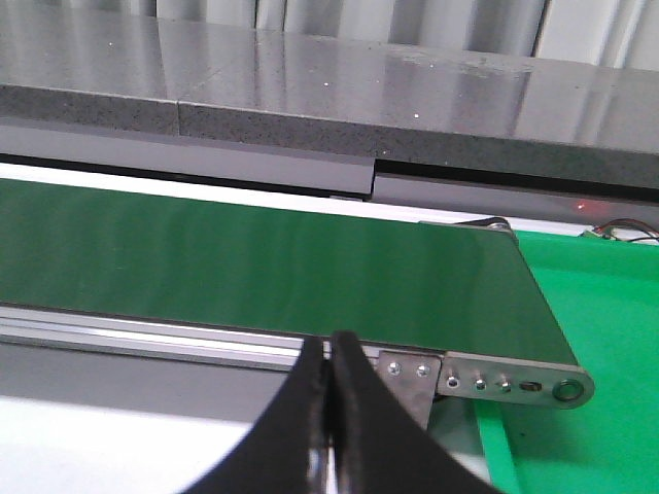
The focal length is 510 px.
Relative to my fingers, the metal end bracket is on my right.
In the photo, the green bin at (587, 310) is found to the right of the gripper.
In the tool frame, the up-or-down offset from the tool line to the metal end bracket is 0.10 metres down.
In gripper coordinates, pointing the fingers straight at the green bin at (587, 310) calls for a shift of 0.22 metres right and 0.14 metres down.
